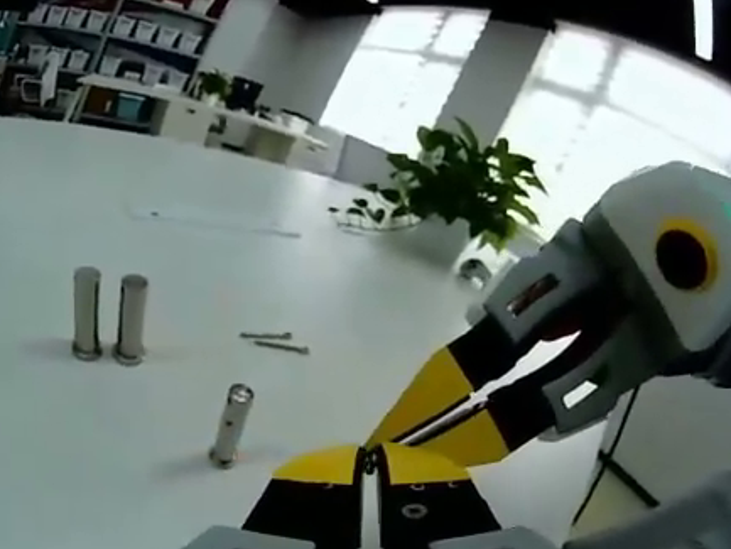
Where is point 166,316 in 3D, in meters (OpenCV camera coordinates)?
(-0.175, 0.036, 0.279)

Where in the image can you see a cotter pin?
(446,416)

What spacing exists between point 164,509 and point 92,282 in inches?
5.61

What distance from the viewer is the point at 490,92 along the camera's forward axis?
2628 millimetres

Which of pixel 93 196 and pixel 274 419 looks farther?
pixel 93 196

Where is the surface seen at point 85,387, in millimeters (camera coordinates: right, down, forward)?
(-185, 72, 173)

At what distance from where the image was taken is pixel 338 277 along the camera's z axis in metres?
0.527

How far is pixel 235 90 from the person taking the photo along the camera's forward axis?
3175 mm

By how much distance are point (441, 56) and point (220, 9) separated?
3.318 metres

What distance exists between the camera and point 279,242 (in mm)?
550

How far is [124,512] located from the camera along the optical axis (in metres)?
0.123

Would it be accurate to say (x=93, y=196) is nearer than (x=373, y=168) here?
Yes

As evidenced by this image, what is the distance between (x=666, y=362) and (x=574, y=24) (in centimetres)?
334.4

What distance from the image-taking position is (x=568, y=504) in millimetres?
266

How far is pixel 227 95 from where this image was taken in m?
2.930

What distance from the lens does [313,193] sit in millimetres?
975

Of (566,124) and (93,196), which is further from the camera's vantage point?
(566,124)

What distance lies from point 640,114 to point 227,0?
525.2cm
